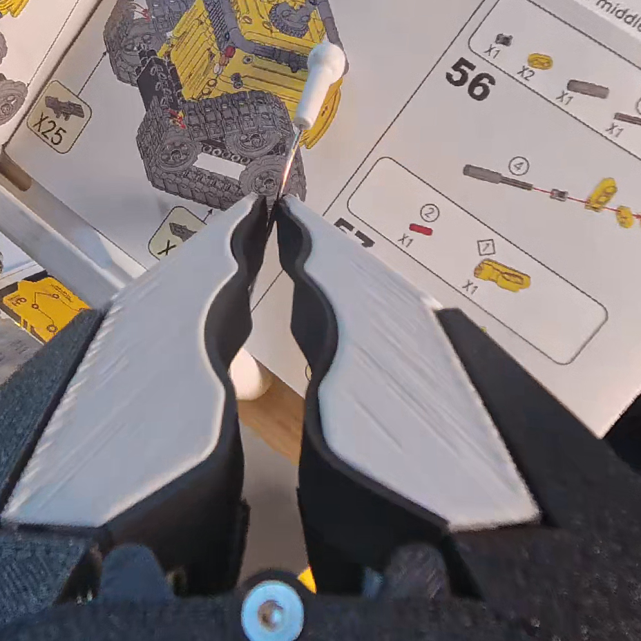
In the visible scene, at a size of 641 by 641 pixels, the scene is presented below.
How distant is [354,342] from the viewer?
91 millimetres

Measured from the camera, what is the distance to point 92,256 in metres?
0.154

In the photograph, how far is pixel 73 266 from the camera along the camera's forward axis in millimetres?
150

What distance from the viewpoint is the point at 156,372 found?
0.271 feet

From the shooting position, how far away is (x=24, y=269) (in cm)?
33.5

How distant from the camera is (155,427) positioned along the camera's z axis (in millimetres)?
75

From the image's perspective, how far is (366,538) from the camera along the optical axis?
0.249ft
